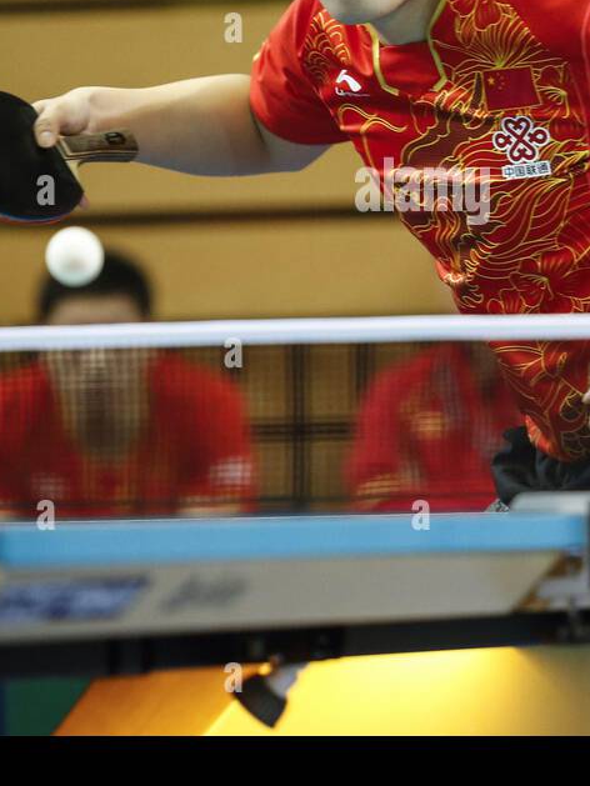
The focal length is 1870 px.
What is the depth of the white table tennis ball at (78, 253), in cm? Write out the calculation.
Edges: (75, 226), (75, 288)
Physical span ≈ 9.2 cm
Span in the image = 288 − 226 = 62 px
Distance = focal length × physical span ÷ span in the image = 1870 × 9.2 ÷ 62 = 277.5 cm
